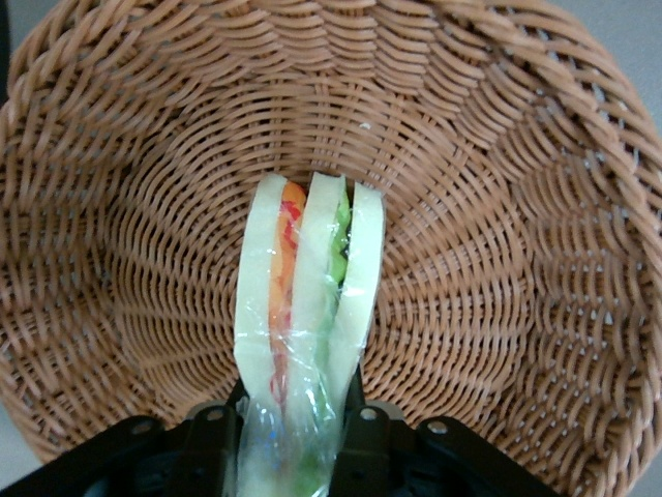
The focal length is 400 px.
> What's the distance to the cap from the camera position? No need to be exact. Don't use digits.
Cap not found.
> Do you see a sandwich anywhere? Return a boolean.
True
